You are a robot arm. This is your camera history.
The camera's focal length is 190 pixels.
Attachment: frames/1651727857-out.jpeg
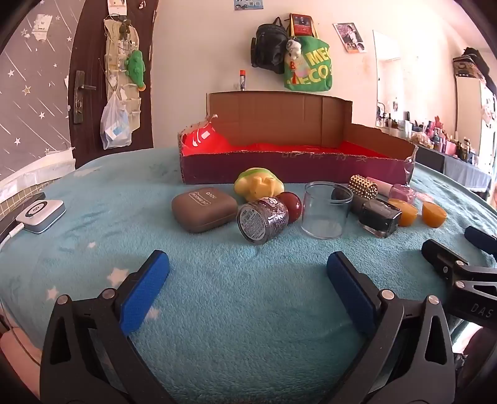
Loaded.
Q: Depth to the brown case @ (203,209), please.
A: roughly 14.1cm
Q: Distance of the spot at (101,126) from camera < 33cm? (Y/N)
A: N
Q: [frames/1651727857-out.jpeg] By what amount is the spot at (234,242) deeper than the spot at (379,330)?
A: roughly 9.0cm
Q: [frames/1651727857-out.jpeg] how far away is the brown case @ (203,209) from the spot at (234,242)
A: roughly 3.4cm
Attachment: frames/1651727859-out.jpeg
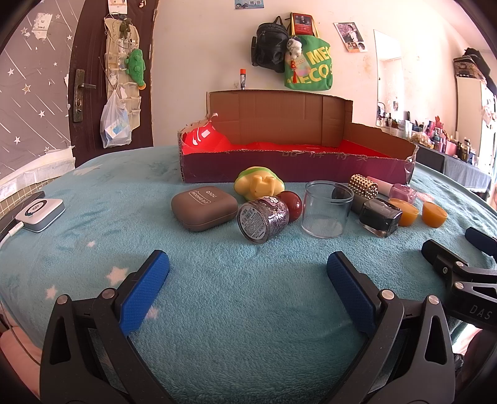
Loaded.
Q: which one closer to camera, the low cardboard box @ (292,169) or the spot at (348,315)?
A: the spot at (348,315)
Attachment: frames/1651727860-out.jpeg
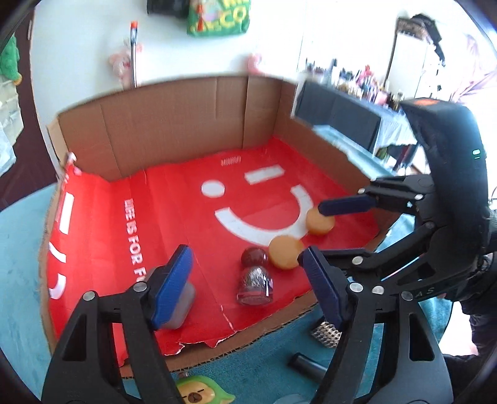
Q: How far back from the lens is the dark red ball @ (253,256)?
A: roughly 16.9cm
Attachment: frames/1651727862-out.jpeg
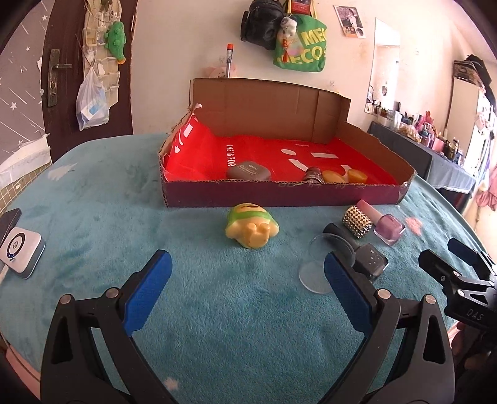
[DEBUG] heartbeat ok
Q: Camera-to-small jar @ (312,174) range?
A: roughly 24.3cm
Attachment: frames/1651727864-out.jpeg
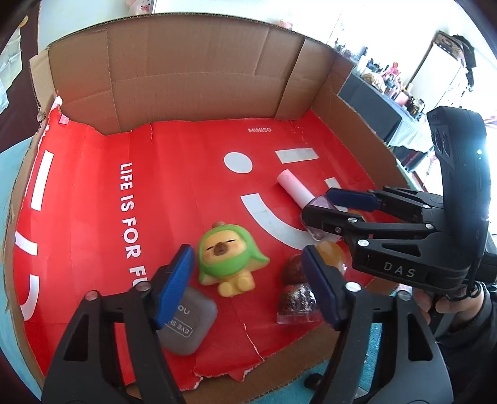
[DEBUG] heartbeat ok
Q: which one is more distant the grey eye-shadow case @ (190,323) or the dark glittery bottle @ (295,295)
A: the dark glittery bottle
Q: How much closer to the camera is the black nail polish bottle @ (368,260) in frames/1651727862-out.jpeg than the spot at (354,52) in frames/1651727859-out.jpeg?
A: 81.3cm
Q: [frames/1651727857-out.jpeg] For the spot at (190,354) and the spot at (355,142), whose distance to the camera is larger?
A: the spot at (355,142)
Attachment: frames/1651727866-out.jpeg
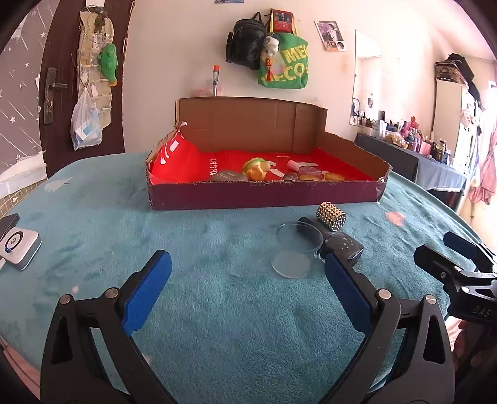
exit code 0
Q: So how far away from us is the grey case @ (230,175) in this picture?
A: roughly 27.3cm
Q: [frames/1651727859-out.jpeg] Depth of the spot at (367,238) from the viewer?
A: roughly 13.0cm
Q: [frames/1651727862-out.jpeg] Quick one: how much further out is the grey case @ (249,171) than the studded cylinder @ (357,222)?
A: roughly 6.2cm
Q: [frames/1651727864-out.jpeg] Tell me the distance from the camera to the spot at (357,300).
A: roughly 6.1cm
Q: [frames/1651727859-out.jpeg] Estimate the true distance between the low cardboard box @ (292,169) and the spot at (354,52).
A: roughly 149.8cm
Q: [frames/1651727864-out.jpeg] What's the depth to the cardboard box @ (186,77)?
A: roughly 16.9cm
